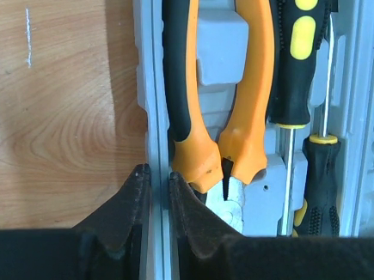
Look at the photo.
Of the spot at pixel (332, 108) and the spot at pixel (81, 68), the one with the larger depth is the spot at pixel (332, 108).
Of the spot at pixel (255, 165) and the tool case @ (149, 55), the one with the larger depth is the spot at pixel (255, 165).
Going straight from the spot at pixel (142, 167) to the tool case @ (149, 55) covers forty-seven millimetres.
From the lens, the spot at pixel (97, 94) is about one hundred forty-five millimetres away.
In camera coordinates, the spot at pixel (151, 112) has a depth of one hundred thirty-seven millimetres.
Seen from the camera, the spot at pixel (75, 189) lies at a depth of one hundred fifty-one millimetres.
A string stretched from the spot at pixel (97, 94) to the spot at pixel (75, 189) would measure forty-four millimetres.
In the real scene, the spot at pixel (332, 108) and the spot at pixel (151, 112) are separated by one hundred four millimetres, point to point.
